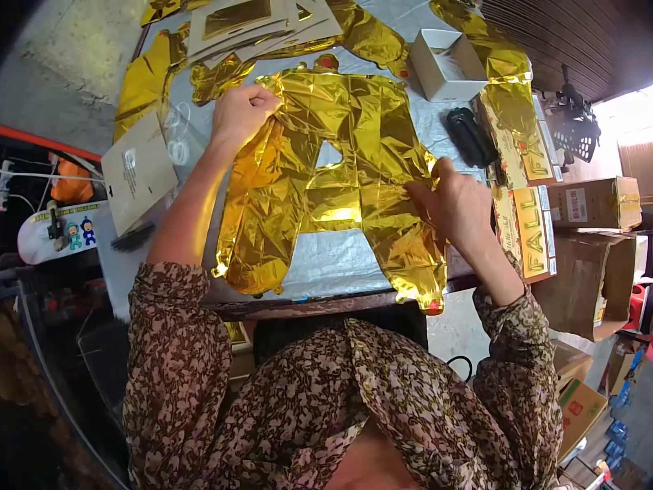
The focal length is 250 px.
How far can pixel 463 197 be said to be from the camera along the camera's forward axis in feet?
0.86

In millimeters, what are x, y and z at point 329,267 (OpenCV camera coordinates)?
(5, 33, 375)

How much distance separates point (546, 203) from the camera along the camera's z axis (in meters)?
0.35

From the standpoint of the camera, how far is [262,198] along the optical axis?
1.224ft

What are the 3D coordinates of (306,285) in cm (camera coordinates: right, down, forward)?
(-2.9, 6.0, 37.1)

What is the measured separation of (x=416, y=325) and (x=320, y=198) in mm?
384

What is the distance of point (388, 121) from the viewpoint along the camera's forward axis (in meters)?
0.36

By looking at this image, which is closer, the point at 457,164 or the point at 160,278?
the point at 160,278

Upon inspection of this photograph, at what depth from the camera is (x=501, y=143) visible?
0.34 metres

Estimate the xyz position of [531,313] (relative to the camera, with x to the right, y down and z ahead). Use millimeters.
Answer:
(281, 96, 254)

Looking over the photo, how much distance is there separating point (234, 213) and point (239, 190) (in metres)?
0.04

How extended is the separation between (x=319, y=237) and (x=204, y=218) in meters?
0.17

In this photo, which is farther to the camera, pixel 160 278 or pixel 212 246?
pixel 212 246

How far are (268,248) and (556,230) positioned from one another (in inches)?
66.54

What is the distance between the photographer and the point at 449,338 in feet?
3.74

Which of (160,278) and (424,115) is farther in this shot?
(424,115)

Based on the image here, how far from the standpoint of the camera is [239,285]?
37.0cm

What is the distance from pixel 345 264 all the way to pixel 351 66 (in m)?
0.34

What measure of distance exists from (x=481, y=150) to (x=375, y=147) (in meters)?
0.19

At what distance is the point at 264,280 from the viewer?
36.7cm

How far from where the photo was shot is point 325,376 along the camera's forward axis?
24.3 cm
